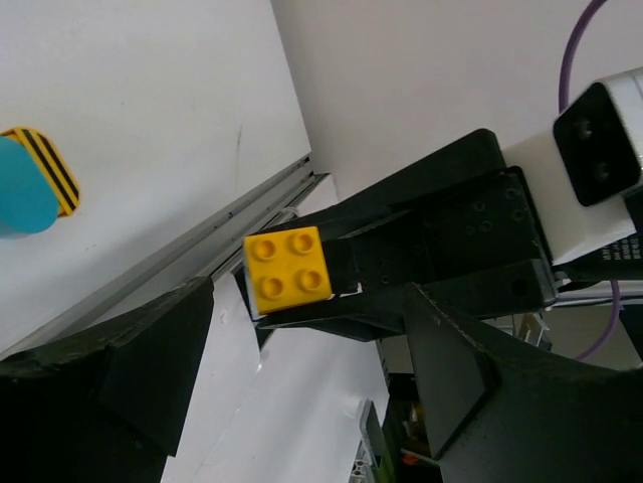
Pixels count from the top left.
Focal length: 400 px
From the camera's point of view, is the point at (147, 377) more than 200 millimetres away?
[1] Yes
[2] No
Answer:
[2]
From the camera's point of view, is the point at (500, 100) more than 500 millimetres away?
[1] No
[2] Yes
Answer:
[2]
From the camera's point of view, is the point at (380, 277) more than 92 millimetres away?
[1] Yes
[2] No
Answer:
[1]
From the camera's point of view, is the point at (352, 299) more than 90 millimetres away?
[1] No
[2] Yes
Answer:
[2]
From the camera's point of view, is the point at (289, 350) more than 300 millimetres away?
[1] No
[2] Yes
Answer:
[2]
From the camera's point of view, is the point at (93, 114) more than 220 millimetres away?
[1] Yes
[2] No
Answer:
[1]
